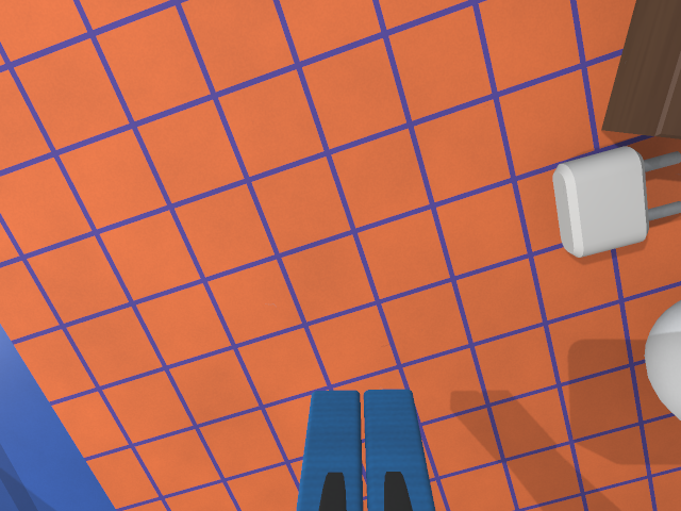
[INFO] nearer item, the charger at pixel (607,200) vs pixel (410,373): The charger at pixel (607,200).
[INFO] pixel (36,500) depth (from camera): 23 cm.
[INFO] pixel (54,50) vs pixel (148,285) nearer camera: Pixel (54,50).
